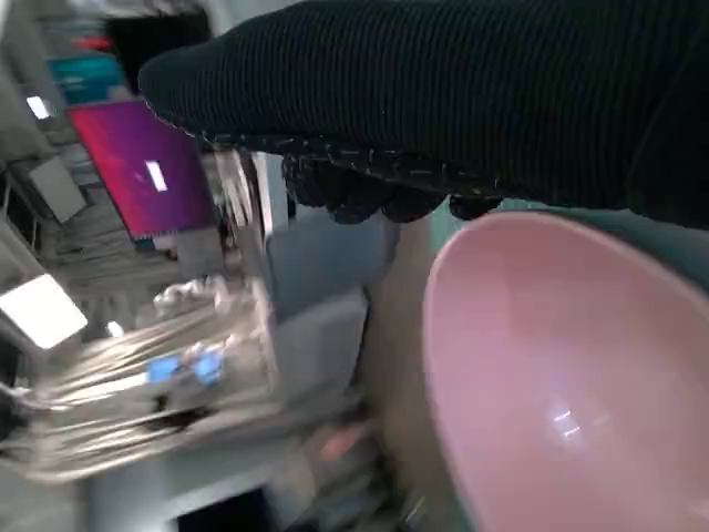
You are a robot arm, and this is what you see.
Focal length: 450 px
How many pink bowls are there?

There is one pink bowl.

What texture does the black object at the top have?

It has a ribbed texture of fine parallel ridges.

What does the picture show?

A black, ribbed, glove-like gripper finger is above a shiny pink bowl, with a blurry, cluttered room and a purple and red screen in the background.

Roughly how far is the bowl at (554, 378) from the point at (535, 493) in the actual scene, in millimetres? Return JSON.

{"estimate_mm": 70}

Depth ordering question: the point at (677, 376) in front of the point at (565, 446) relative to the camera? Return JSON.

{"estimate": true}

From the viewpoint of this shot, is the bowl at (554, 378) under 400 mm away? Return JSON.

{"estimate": true}

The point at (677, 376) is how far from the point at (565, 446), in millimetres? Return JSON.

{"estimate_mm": 88}

